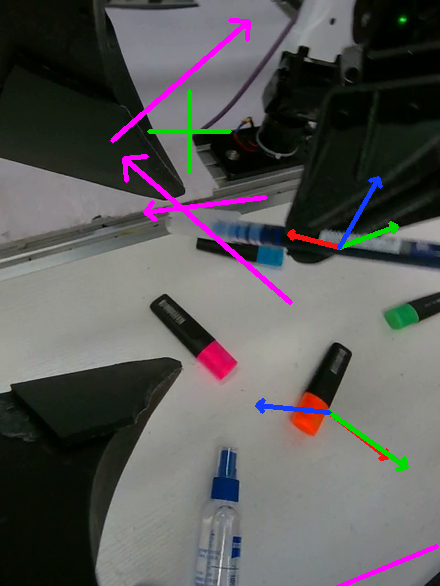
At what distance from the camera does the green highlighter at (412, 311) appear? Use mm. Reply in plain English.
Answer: The depth at the green highlighter at (412, 311) is 424 millimeters.
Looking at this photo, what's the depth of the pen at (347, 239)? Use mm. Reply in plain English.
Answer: Measured from the camera, the pen at (347, 239) is 137 millimeters away.
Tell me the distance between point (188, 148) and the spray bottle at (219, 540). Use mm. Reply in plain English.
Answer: Between point (188, 148) and the spray bottle at (219, 540), the distance is 470 millimeters.
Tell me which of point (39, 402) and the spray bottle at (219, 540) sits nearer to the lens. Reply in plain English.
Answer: Weighing point (39, 402) against the spray bottle at (219, 540) for camera distance, the nearer is point (39, 402).
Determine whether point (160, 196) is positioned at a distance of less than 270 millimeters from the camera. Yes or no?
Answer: Yes.
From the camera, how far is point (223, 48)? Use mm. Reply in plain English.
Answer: The range from the camera to point (223, 48) is 696 millimeters.
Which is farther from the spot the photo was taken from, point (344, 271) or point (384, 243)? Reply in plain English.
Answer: Of point (344, 271) and point (384, 243), the camera is farther from point (344, 271).
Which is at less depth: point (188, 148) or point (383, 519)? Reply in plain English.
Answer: Checking point (188, 148) against point (383, 519), the one with less depth is point (383, 519).
